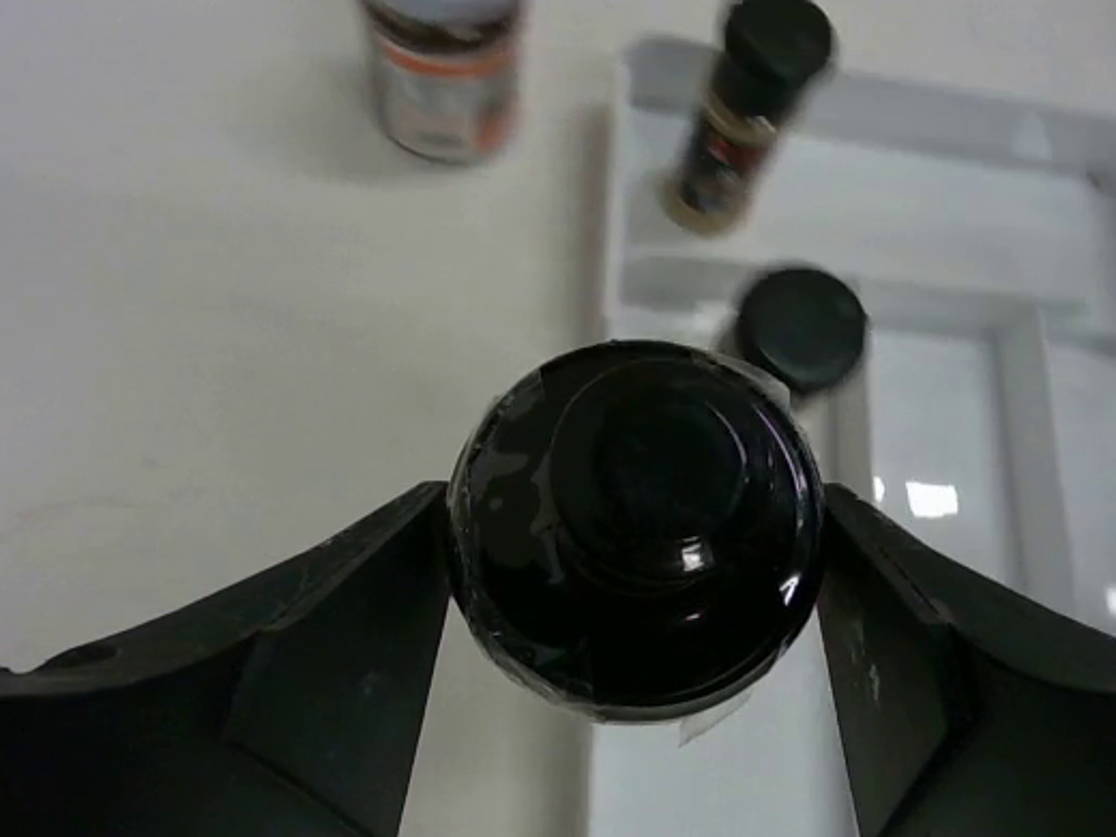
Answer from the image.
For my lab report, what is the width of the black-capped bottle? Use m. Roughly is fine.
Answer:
~0.05 metres
